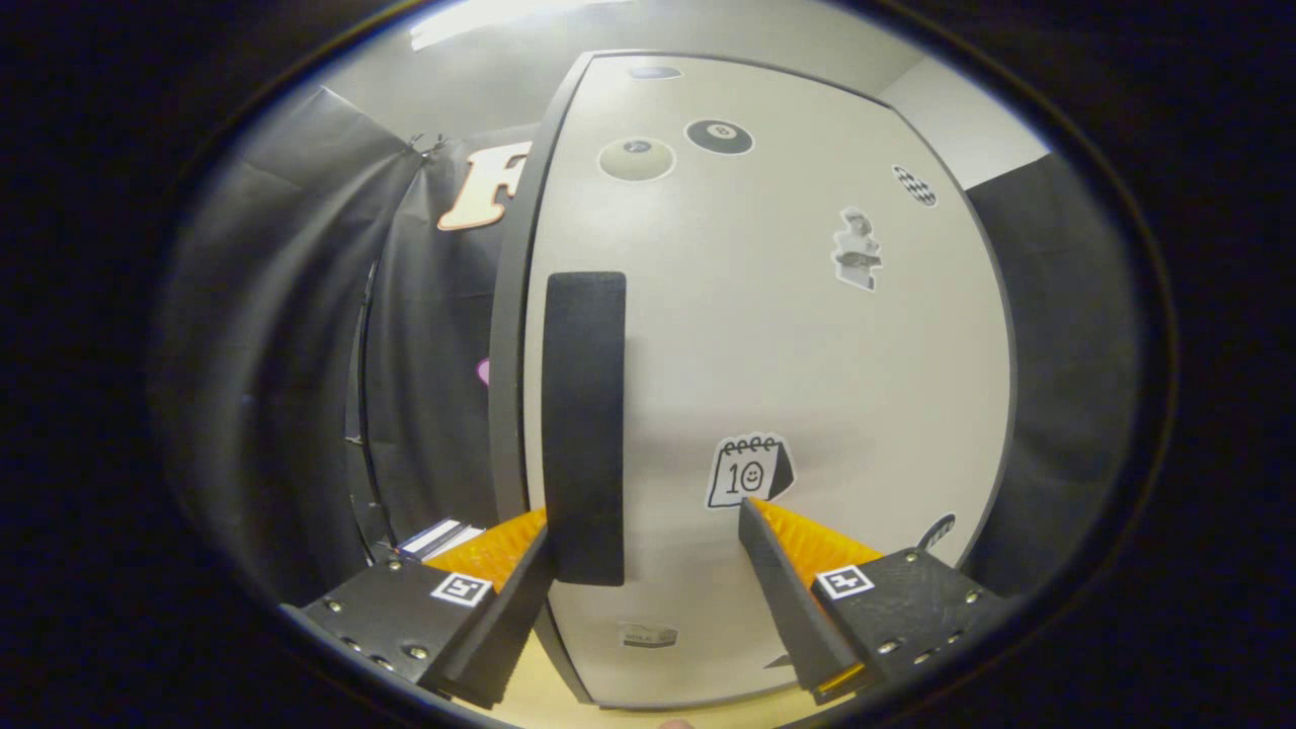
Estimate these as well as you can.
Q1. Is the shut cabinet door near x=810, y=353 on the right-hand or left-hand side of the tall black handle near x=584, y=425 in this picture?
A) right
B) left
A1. A

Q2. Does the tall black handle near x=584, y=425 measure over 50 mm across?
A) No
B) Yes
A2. A

